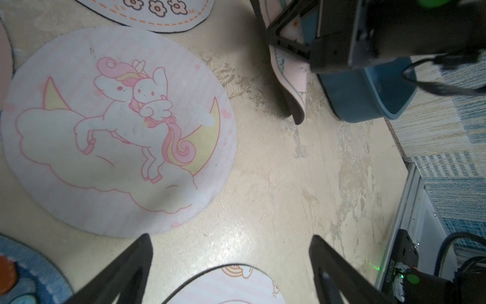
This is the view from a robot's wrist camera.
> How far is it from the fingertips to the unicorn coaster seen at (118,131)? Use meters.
0.123
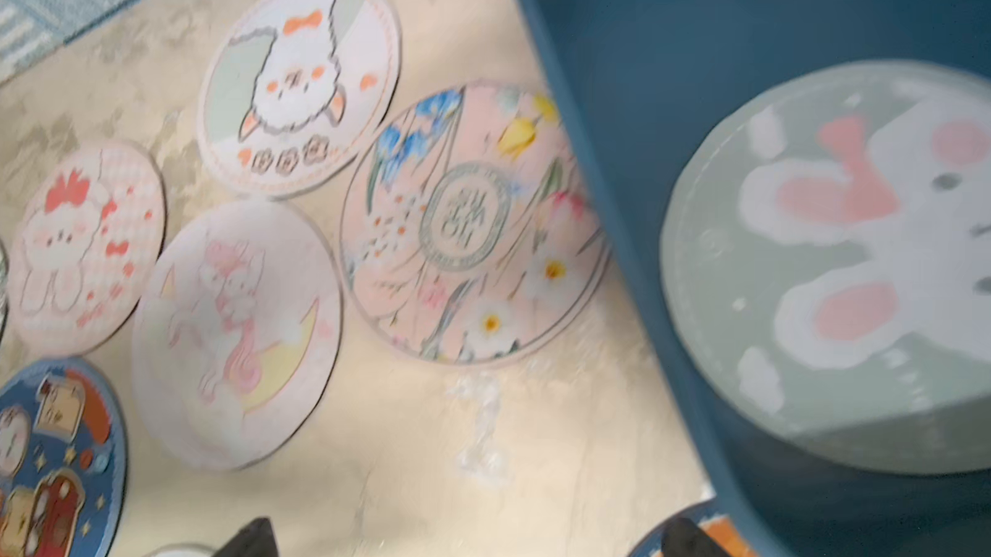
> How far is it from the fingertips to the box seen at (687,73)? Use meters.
0.254
